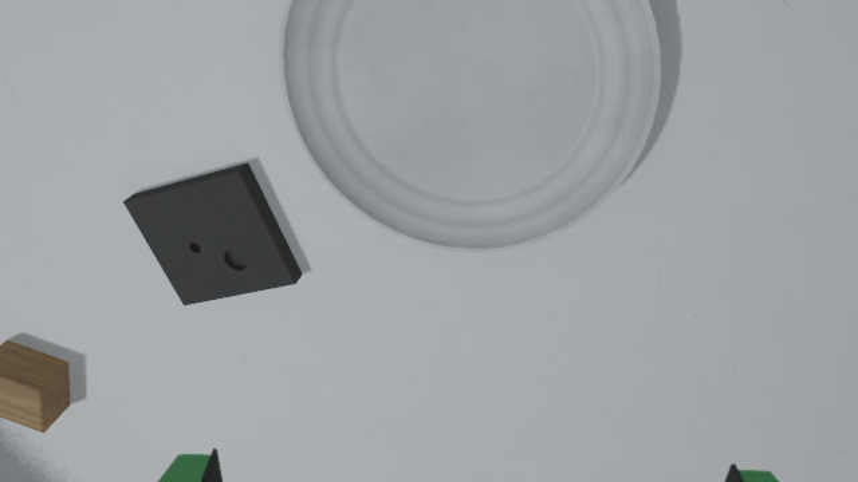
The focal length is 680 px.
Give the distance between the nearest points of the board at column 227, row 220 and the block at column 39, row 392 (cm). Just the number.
11.8

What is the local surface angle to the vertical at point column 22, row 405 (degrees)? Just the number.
90

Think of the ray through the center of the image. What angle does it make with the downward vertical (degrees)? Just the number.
32

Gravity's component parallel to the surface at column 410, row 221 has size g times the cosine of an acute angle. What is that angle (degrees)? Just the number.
68

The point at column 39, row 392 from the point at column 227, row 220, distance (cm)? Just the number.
18.5

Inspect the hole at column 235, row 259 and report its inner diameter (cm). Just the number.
1.3

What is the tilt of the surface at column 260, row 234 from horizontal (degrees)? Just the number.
1

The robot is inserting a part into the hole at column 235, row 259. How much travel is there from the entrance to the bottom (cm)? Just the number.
0.4

